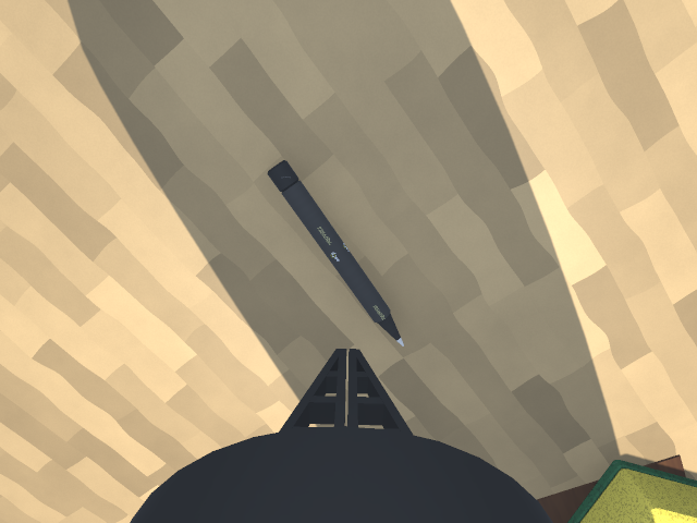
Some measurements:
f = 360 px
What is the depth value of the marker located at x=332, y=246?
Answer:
roughly 187mm
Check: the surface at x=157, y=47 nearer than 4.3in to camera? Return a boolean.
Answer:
false
